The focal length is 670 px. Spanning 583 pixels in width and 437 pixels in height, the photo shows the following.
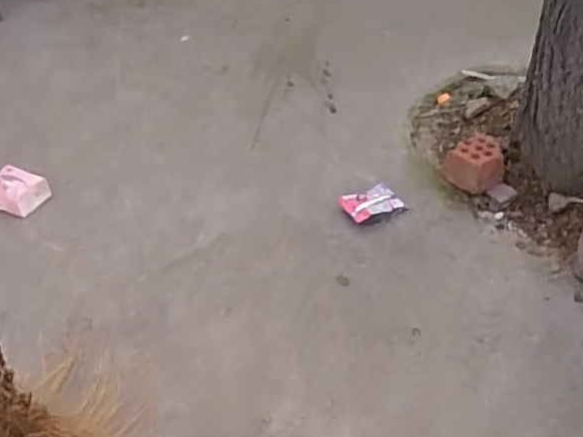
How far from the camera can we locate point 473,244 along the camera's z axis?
1.435 m

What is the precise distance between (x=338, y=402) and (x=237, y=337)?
0.268 m

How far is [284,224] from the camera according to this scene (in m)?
1.649

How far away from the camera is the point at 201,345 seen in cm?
142.0

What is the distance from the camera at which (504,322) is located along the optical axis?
4.284 ft

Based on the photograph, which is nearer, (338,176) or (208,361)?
(208,361)

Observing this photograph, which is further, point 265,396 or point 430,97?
point 430,97

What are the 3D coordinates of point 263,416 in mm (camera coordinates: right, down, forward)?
(-51, 363, 1251)

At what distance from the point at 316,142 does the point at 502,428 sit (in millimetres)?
862

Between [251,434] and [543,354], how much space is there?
569 mm

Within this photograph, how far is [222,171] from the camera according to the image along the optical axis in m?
1.847

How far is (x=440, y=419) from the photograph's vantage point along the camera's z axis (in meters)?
1.202

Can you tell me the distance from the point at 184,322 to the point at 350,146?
1.953 ft

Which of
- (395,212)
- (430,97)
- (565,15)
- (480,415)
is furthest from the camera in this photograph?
(430,97)

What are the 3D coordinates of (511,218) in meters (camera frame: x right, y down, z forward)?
(0.502, -0.001, 1.503)

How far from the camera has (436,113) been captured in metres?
1.792

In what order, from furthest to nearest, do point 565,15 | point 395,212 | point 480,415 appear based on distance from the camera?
point 395,212 → point 565,15 → point 480,415

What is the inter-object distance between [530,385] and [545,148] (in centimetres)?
58.6

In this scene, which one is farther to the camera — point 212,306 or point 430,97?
point 430,97

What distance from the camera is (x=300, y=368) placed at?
4.343 ft

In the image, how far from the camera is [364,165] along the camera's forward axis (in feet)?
5.295

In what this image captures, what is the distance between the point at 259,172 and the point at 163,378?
0.631 metres

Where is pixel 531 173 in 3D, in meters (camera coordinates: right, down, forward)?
(0.563, -0.107, 1.539)
